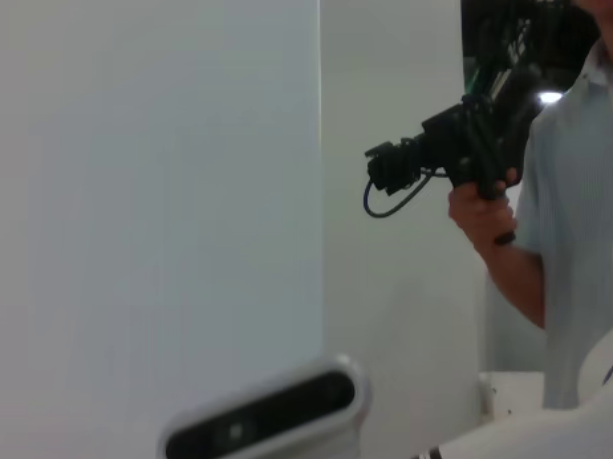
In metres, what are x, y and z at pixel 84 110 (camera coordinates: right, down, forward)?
(-0.236, -0.126, 0.847)

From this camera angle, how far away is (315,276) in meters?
0.832

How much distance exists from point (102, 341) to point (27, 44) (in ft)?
1.086

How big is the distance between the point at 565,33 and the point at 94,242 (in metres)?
0.873

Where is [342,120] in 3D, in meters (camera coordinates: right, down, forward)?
(0.092, -0.277, 2.037)

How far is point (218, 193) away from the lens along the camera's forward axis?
840mm

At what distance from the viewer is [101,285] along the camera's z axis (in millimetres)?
808

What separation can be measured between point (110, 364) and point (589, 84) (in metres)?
0.776

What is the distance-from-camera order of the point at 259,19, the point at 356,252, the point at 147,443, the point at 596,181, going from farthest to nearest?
1. the point at 356,252
2. the point at 596,181
3. the point at 259,19
4. the point at 147,443

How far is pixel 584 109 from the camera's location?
1148 millimetres

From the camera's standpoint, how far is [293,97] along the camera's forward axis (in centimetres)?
87.3

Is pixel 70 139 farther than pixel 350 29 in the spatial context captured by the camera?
No

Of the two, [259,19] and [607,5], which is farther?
[607,5]

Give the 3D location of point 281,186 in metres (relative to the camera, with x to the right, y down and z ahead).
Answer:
(-0.026, -0.046, 0.849)

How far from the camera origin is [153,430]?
77.8 cm

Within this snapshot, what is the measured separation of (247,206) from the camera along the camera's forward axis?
839 millimetres

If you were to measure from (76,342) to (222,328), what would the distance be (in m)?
0.144

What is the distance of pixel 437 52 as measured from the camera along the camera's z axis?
6.865 ft

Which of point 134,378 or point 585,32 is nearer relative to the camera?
point 134,378

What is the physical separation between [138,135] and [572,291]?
2.060ft

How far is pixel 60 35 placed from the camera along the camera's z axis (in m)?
0.862

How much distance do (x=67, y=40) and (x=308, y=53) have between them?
0.262 m

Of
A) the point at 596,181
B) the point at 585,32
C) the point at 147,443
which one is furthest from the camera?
the point at 585,32
